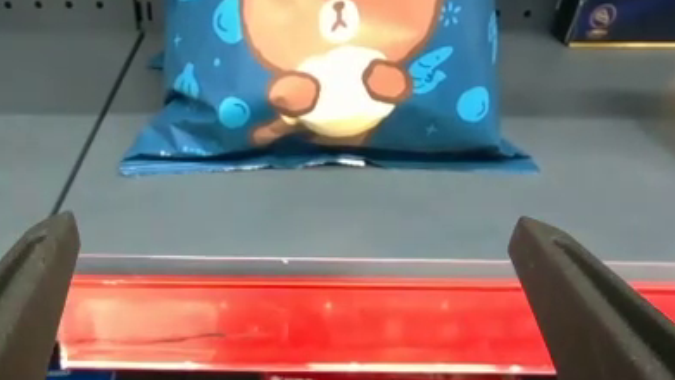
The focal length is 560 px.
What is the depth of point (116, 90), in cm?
36.4
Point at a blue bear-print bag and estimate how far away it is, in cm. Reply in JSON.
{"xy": [332, 33], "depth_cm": 24.5}
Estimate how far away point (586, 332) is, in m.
0.095
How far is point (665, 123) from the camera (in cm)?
33.2
